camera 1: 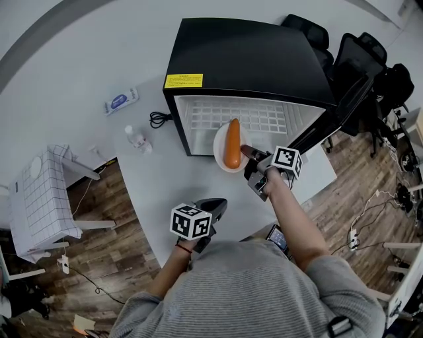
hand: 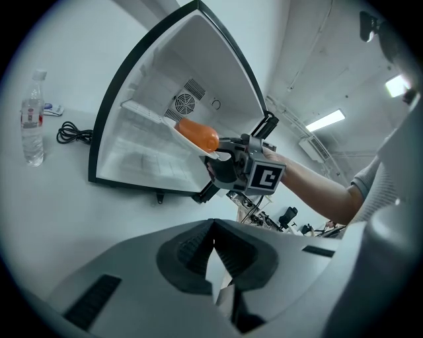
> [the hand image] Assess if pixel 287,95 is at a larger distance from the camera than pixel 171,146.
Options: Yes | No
Yes
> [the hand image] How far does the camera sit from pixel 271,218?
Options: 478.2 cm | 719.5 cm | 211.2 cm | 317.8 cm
317.8 cm
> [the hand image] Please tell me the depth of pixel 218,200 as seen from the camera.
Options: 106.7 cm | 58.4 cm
58.4 cm
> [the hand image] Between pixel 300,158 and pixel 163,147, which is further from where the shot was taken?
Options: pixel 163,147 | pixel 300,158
pixel 300,158
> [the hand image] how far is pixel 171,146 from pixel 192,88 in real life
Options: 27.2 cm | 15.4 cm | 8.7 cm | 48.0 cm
27.2 cm
